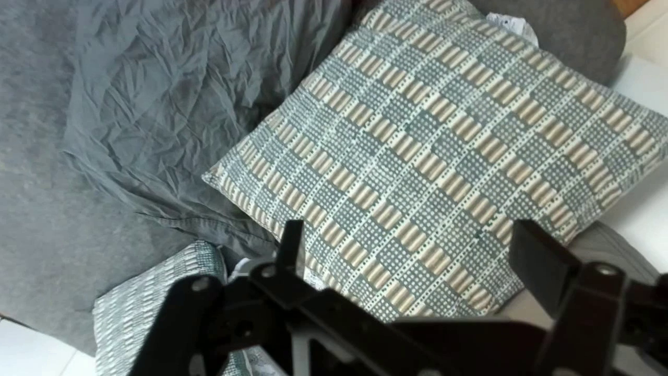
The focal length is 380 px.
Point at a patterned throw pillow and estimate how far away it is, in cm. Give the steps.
Pixel: (441, 136)
Edge pixels: (322, 278), (547, 52)
Span in pixels = sqrt((547 - 322)^2 + (278 - 52)^2) = 319 px
Actual span: about 40.6 cm
Depth = focal length * actual span / span in pixels = 380 * 40.6 / 319 = 48.4 cm
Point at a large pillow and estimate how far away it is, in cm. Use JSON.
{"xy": [191, 66], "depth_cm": 57.5}
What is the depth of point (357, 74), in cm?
52.9
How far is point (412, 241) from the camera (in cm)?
46.3
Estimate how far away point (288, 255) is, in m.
0.127
